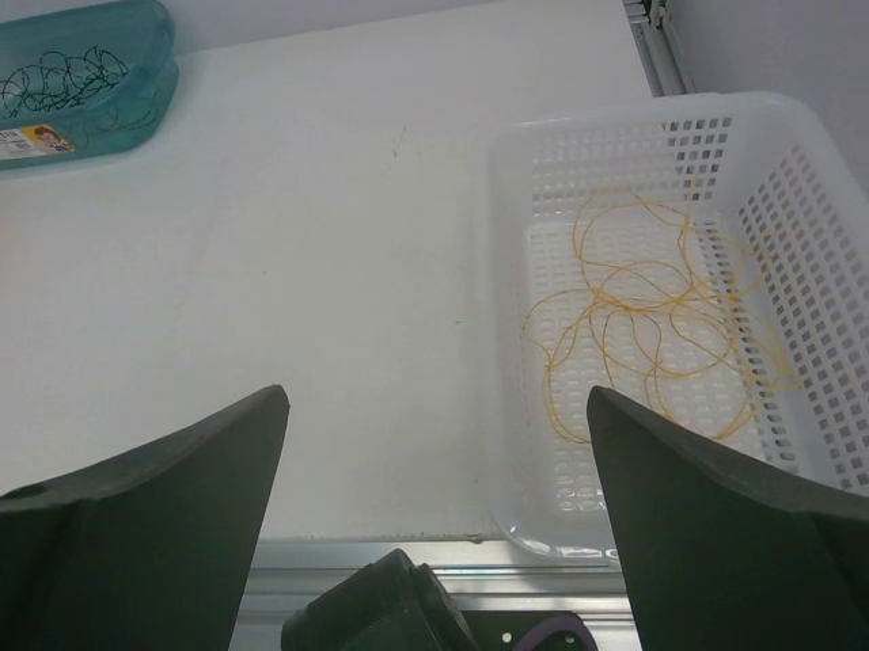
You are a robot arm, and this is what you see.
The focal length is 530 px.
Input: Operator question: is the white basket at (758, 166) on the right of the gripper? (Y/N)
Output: Y
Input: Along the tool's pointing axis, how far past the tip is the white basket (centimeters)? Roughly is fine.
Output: 31 centimeters
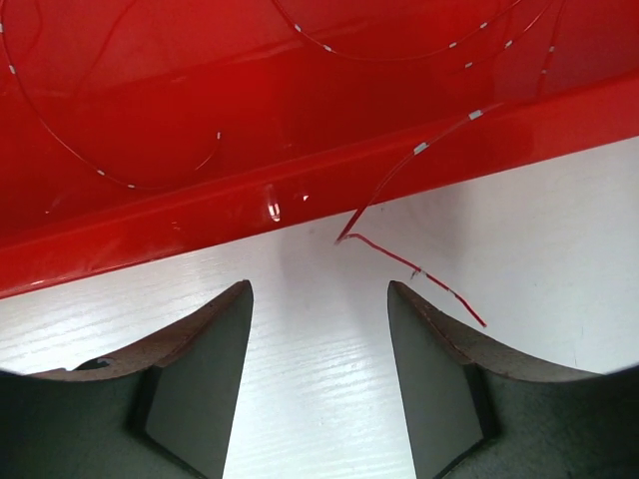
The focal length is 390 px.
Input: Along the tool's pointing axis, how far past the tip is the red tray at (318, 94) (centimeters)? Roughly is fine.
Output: 7 centimeters
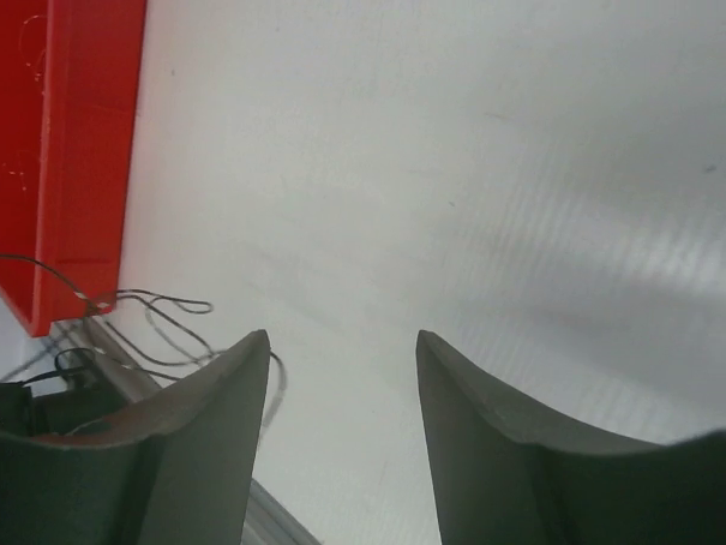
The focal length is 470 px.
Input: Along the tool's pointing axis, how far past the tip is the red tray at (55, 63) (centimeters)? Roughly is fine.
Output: 30 centimeters
